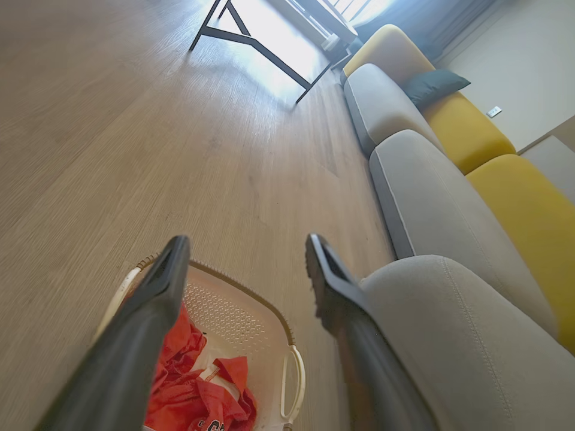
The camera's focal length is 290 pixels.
**What's the distance from my viewpoint to the basket @ 241,317? Reply in plain English.**
I'd estimate 0.539 m.

**how much deeper in the frame is point 353,108 than point 289,219
Reply in plain English.**
Approximately 1.383 m.

**Point 281,393 from the basket @ 241,317, distance? Reply in plain English.**
Around 0.140 m, point to point.

**Give me the depth of point 534,284. Reply in plain English.**
Maybe 1.197 m.

**Along the camera's depth axis, how much farther is point 35,148 than point 281,393? Reply in plain English.**
Close to 0.086 m.

**Guess how far point 494,44 is from the lens. Reply in plain English.**
About 2.950 m from the camera.

**Find the distance between point 35,148 and point 534,284. Reply in plain English.**
That's roughly 1.645 m.

**Compute the depth of point 228,144 in camera coordinates. Reply in plain English.**
1.017 m from the camera.

